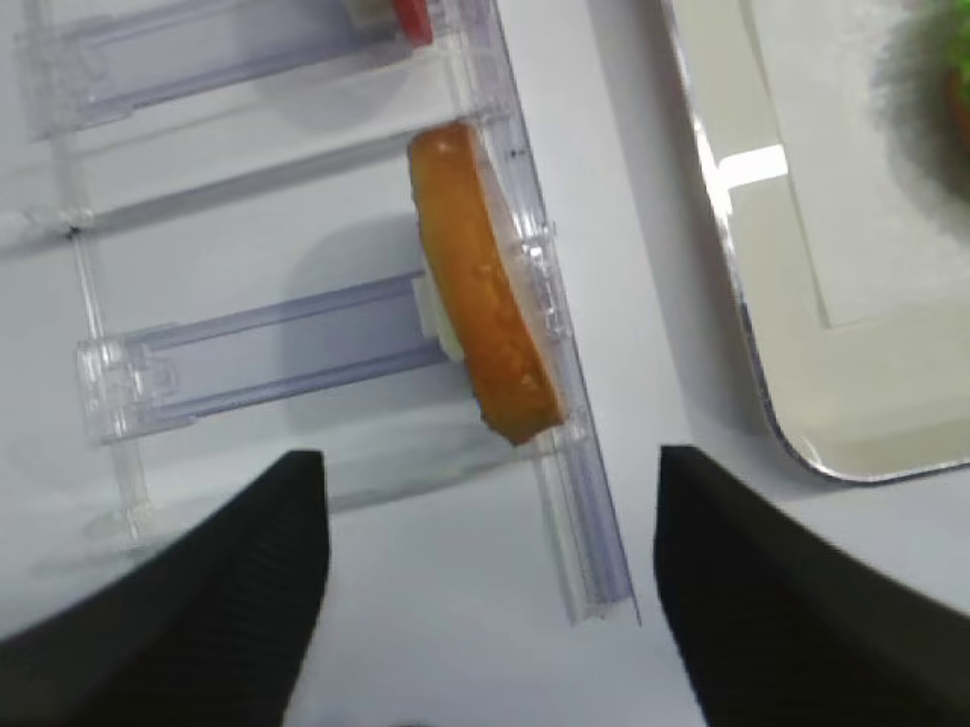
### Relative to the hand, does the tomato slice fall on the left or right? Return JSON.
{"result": "left"}

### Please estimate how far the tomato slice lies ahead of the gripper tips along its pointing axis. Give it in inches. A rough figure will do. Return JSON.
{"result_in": 6}

